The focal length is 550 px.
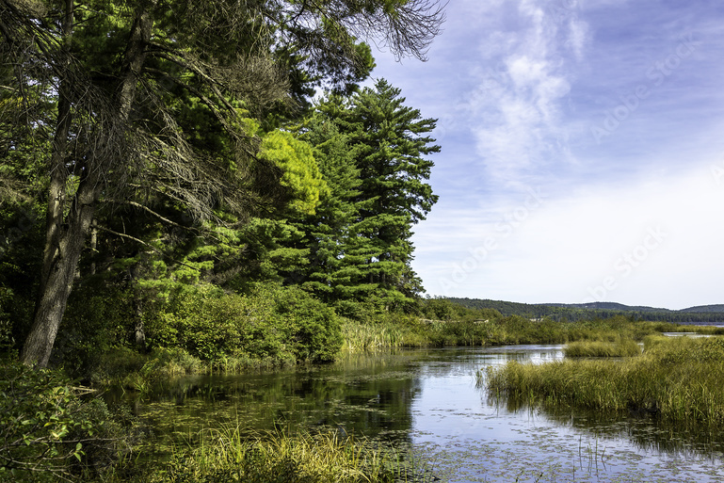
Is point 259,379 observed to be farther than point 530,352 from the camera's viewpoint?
No

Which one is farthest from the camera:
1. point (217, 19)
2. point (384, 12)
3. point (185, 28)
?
point (185, 28)

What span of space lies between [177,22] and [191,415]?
6.86 meters

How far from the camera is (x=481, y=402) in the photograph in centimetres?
1314

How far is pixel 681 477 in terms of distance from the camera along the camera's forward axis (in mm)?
6634

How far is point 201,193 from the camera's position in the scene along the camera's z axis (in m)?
9.32

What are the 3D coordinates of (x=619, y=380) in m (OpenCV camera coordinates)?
(5.90, 3.19, 12.21)

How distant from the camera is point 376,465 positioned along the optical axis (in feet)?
18.2

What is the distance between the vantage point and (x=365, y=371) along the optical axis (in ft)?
63.5

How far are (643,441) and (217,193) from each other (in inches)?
325

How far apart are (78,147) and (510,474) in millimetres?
6588

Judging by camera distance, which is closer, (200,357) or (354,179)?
(200,357)

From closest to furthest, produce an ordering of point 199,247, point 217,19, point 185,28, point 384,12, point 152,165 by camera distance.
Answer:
1. point 384,12
2. point 217,19
3. point 185,28
4. point 152,165
5. point 199,247

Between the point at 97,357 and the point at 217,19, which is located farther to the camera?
the point at 97,357

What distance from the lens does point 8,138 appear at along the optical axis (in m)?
7.46

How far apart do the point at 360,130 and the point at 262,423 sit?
91.2 feet

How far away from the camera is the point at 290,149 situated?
1608 cm

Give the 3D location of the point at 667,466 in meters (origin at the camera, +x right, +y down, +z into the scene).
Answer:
(4.13, 3.05, 7.14)

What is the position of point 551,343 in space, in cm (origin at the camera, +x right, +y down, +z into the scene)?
(1231, 662, 3503)

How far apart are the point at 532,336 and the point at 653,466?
96.7ft

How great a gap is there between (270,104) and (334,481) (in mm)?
6255

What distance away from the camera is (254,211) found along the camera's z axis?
431 inches

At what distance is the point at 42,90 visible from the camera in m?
5.75
